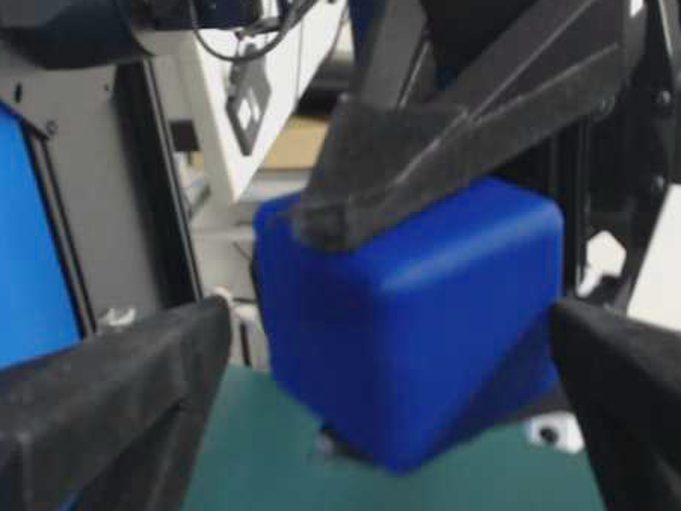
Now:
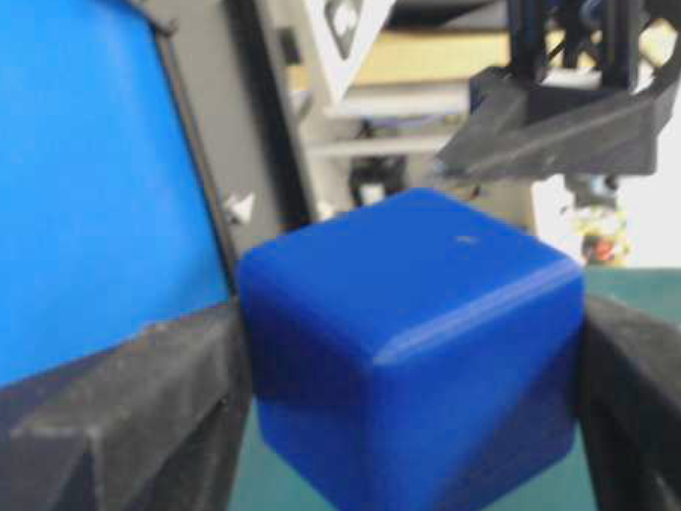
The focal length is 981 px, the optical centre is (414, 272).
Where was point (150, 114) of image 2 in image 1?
[17, 223]
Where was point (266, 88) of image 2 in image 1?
[156, 187]
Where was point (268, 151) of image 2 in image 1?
[154, 258]
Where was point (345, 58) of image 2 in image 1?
[247, 153]
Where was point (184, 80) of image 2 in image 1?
[61, 186]
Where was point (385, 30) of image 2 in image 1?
[294, 116]
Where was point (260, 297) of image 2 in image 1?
moved
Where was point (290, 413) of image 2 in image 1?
moved
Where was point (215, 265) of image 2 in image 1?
hidden
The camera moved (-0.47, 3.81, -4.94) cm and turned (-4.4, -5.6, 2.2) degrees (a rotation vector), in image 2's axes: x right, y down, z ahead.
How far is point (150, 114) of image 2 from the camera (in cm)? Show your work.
In image 1: (17, 223)
Lens distortion: small
With the camera's turn undone = (17, 223) rotated by (4.4, 5.6, -2.2) degrees = (120, 163)
Shift in y = 163 - 114 = 49 px
Pixels from centre = 163 - 272 = -109 px
Depth = (focal length * move down - pixels from centre * move ahead) / shift = (981 * 3.81 - (-109) * (-4.94)) / 49 = (3737.61 - 538.46) / 49 = 3199.15 / 49 = 65.3 cm
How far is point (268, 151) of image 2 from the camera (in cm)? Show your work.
In image 1: (154, 258)
Lens distortion: small
With the camera's turn undone = (154, 258) rotated by (4.4, 5.6, -2.2) degrees = (252, 191)
Shift in y = 191 - 151 = 40 px
Pixels from centre = 191 - 272 = -81 px
Depth = (focal length * move down - pixels from centre * move ahead) / shift = (981 * 3.81 - (-81) * (-4.94)) / 40 = (3737.61 - 400.14) / 40 = 3337.47 / 40 = 83.4 cm
